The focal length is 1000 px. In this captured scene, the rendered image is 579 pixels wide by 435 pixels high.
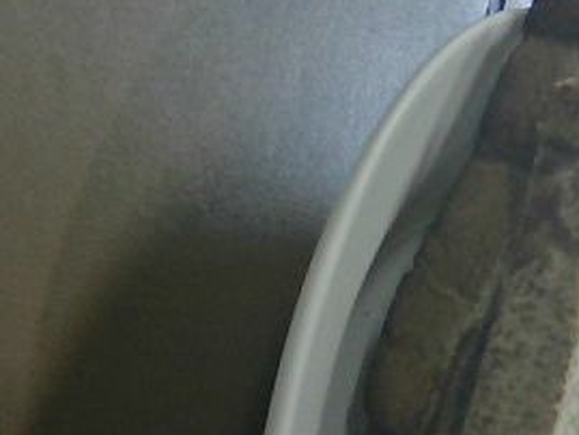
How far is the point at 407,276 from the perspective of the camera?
0.178m

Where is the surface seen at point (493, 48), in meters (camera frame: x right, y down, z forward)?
(0.037, -0.030, 0.180)

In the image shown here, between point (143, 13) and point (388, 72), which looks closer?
point (143, 13)

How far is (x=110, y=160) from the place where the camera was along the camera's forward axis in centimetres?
16.4

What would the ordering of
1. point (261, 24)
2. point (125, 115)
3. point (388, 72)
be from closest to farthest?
1. point (125, 115)
2. point (261, 24)
3. point (388, 72)

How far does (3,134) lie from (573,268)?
0.303ft

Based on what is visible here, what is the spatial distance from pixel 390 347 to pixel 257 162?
0.045m

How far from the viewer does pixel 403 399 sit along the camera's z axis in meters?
0.170

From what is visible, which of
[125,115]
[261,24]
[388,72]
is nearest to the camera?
[125,115]

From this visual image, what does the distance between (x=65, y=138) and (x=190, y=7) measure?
0.122ft

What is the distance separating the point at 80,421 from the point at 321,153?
0.078m

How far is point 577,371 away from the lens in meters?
0.164

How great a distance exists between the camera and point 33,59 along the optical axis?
0.150m

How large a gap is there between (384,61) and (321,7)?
0.089 ft

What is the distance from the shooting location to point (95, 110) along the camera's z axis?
16.1cm

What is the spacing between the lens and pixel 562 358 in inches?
6.36

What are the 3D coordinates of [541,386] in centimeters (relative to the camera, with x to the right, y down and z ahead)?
(3.9, 2.6, 16.1)

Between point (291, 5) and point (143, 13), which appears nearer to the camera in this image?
point (143, 13)

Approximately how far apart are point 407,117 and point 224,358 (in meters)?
0.060

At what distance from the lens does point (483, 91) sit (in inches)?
7.15

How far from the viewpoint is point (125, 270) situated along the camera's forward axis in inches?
6.62

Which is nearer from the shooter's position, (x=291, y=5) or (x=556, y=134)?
(x=556, y=134)

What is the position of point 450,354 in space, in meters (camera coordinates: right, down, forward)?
(0.026, 0.022, 0.168)
